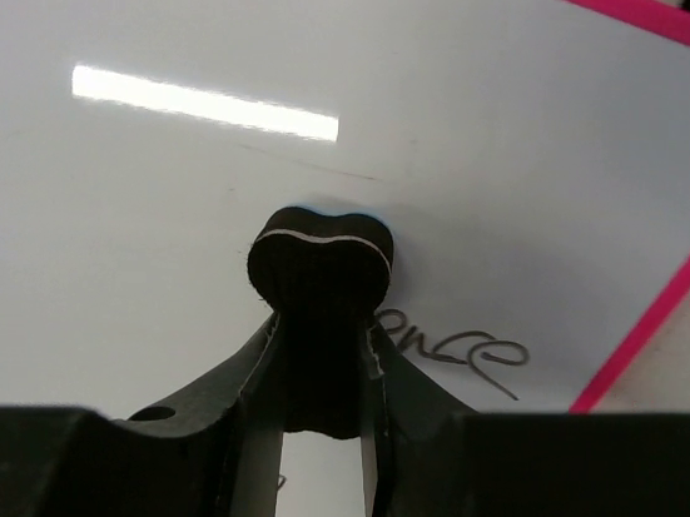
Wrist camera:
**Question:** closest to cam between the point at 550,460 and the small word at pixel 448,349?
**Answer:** point at 550,460

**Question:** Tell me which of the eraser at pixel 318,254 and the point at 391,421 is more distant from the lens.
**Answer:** eraser at pixel 318,254

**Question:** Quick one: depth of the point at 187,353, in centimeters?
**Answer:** 16.8

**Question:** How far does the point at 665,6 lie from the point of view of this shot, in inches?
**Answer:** 4.5

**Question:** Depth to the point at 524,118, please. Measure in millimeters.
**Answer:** 137

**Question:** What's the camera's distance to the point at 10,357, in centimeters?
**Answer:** 17.7

